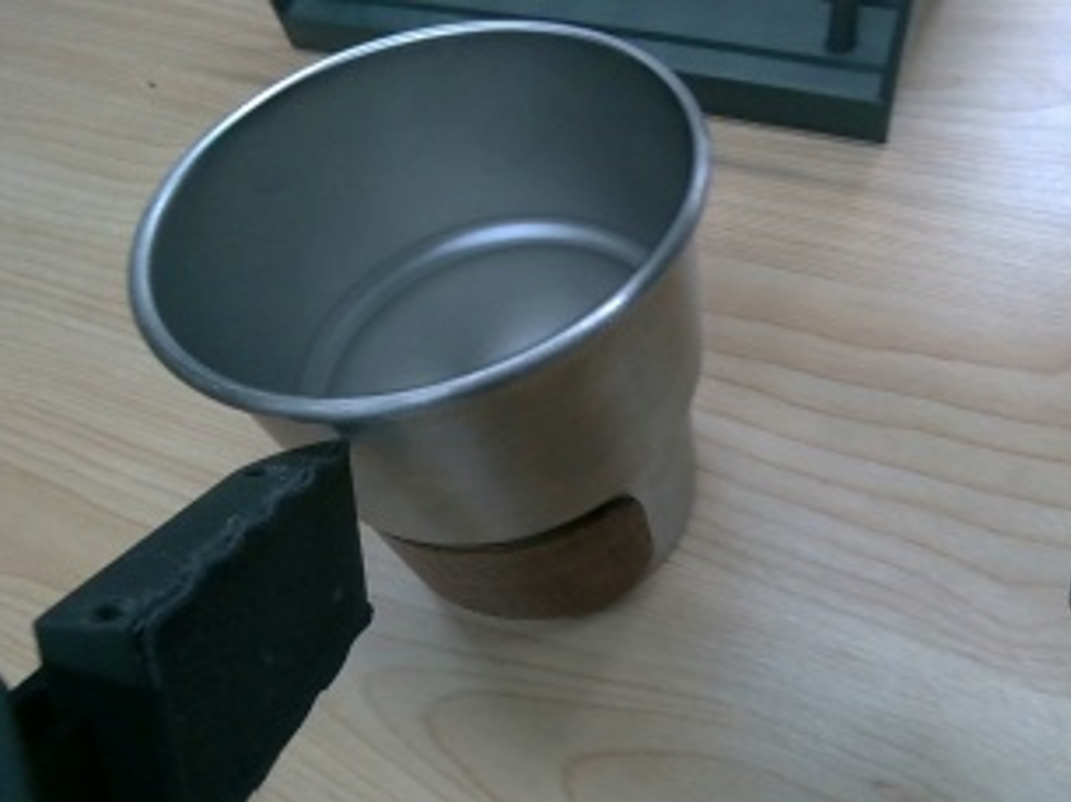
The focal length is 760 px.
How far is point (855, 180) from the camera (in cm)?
21.5
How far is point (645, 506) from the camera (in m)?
0.138
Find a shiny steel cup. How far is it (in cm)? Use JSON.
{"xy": [414, 274], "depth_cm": 15.7}
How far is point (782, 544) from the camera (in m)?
0.157
